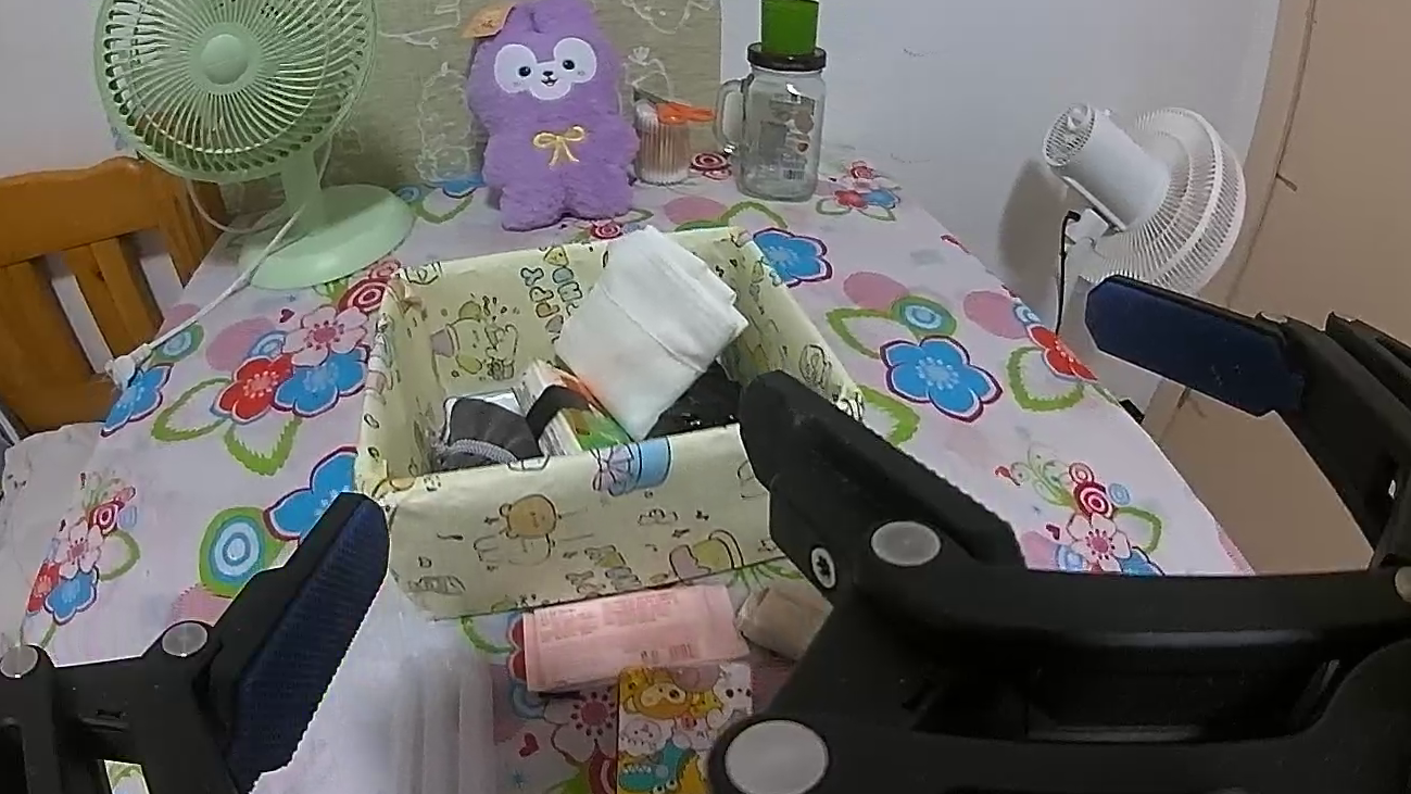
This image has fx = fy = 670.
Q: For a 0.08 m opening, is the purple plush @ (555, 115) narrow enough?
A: no
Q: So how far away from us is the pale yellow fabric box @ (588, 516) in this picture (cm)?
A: 24.0
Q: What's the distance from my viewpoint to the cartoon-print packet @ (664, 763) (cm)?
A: 20.1
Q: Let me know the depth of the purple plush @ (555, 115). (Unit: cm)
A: 55.3
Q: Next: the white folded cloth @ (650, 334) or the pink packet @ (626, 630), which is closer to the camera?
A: pink packet
